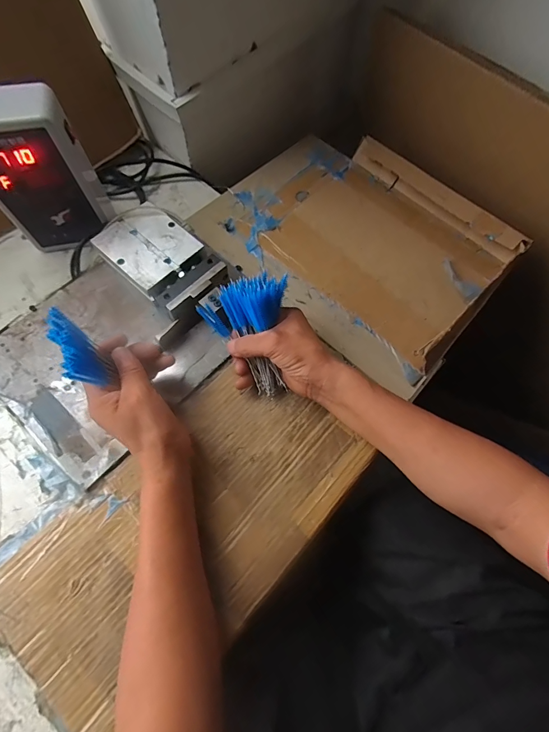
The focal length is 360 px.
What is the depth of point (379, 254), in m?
0.517
